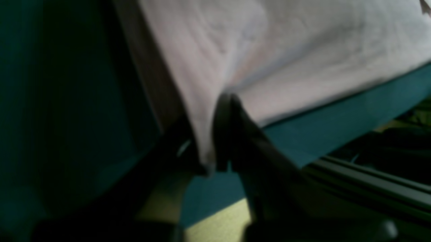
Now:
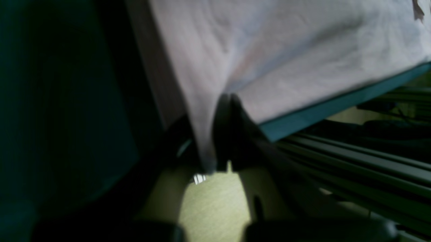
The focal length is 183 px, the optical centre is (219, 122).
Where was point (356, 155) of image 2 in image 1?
[366, 181]
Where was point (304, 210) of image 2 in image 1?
on the gripper
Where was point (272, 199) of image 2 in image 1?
on the gripper
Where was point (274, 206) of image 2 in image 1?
on the gripper
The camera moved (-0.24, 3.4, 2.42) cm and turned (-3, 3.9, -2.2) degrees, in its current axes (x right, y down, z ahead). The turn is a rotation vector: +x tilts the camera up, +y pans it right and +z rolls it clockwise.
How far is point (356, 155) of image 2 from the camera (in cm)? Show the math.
Match in image 1: (366, 181)
Lens distortion: small
Corrected for the turn = (366, 181) rotated by (3, -3.9, 2.2) degrees = (343, 173)
Disparity in y = 173 - 155 = 18 px
Pixels from centre = 173 - 122 = 51 px
Depth = (focal length * move down - pixels from centre * move ahead) / disparity = (183 * 3.4 - 51 * 2.42) / 18 = (622.2 - 123.42) / 18 = 498.78 / 18 = 27.7 cm
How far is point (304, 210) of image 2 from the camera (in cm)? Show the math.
Match in image 1: it moves with the camera, so can't triangulate
Depth ≈ 5.0 cm
